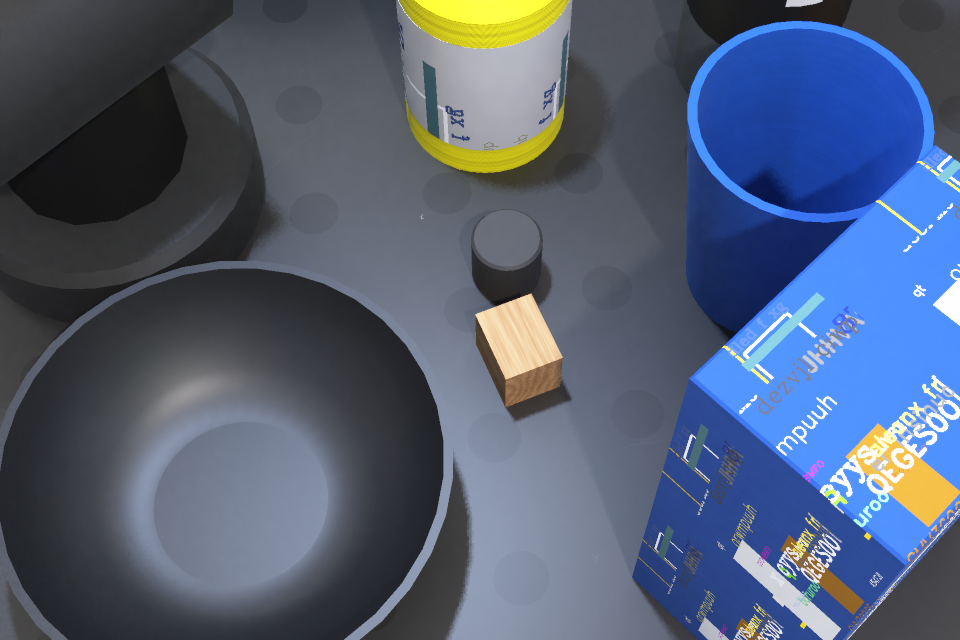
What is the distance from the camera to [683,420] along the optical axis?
0.343 metres

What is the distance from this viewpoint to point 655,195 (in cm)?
52.9

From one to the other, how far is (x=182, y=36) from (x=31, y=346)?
0.139 metres

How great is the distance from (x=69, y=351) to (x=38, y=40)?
0.370 ft

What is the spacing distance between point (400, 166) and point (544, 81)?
0.231 feet

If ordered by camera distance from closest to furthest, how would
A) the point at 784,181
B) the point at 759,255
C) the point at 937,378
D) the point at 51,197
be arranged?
the point at 937,378, the point at 759,255, the point at 51,197, the point at 784,181

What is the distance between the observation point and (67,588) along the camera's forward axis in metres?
0.438

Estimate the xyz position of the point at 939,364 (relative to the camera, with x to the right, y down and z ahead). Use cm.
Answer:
(10.6, 1.0, 32.4)

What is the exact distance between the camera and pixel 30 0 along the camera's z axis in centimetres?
38.6

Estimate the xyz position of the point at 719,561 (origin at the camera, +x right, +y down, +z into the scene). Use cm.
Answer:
(6.6, 6.7, 38.8)

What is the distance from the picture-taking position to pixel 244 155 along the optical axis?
499 mm

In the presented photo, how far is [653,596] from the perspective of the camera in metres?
0.456

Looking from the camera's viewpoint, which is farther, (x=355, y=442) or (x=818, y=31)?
(x=355, y=442)

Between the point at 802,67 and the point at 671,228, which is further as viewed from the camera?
the point at 671,228

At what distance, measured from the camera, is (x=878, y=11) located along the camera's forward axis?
0.568m

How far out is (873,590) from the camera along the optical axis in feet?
1.064

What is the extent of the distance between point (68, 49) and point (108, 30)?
0.52 inches
